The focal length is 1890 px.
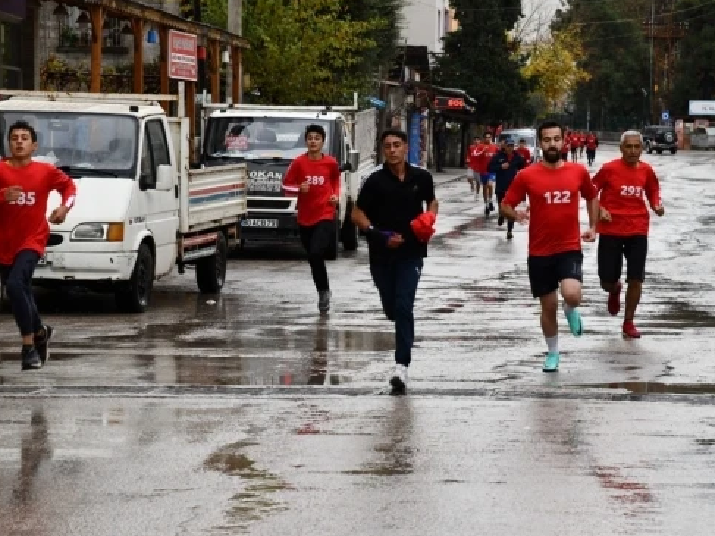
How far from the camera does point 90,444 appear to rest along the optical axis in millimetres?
9982

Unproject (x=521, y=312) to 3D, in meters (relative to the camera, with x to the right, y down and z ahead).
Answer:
(1.66, 0.44, 19.06)

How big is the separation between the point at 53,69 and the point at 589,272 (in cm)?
1760

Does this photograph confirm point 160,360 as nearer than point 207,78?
Yes

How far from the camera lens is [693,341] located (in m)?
16.1

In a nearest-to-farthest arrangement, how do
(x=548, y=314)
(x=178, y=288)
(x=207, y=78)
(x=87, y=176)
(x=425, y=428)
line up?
(x=425, y=428)
(x=548, y=314)
(x=87, y=176)
(x=178, y=288)
(x=207, y=78)

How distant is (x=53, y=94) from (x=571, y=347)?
7346 millimetres

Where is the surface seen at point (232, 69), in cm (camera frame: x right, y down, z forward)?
(-244, -388, 3707)

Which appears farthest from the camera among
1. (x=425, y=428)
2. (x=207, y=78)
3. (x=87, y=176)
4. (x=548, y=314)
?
(x=207, y=78)

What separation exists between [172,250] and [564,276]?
23.6 ft

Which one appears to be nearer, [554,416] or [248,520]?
[248,520]

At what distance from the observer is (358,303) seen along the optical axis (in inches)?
798

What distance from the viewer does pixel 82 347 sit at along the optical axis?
15.4 metres

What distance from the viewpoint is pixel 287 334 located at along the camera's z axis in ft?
54.8

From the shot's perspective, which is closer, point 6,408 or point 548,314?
point 6,408

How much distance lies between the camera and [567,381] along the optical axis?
13.0 meters

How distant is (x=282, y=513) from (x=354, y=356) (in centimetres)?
684

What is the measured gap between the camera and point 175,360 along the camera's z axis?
1437 centimetres

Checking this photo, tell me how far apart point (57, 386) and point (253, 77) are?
1270 inches

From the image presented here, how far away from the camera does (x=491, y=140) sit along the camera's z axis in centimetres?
6612

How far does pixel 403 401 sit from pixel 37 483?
11.9ft

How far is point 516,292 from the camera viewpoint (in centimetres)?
2174

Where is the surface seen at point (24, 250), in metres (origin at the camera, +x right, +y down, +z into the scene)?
(-2.37, -0.13, 13.46)
